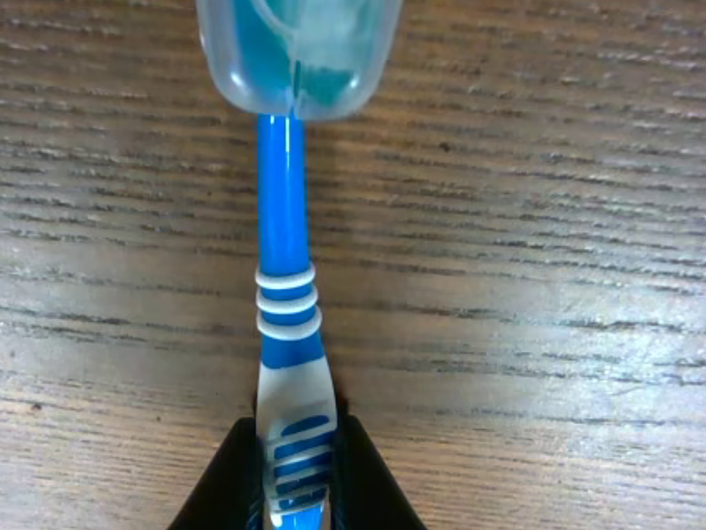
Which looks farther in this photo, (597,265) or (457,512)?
(457,512)

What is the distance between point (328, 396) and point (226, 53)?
0.055 m

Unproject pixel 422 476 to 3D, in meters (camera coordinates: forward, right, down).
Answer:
(0.106, 0.013, 0.041)

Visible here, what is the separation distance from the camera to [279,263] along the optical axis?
77mm

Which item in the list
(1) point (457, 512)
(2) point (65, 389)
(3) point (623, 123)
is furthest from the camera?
(1) point (457, 512)

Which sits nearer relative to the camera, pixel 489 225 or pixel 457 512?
pixel 489 225

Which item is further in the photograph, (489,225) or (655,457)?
(655,457)

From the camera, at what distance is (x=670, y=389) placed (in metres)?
0.096

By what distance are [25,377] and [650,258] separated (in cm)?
10.4

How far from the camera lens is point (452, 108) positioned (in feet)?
0.231

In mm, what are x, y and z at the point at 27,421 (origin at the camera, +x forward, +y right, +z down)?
(96, -61, 30)

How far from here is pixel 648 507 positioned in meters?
0.113

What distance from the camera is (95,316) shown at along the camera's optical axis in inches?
3.33

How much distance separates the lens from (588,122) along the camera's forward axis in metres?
0.072

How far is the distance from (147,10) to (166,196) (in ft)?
0.081

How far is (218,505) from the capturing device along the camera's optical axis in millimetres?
63

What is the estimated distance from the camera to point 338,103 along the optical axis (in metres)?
0.066

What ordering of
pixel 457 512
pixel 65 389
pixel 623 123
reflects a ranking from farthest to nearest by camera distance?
pixel 457 512 → pixel 65 389 → pixel 623 123

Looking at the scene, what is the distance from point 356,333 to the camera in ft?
0.289

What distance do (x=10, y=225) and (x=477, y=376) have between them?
0.256 ft

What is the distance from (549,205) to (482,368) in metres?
0.030

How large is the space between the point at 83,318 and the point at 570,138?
78 millimetres

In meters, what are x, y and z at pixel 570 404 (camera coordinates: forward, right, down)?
(0.097, 0.037, 0.024)
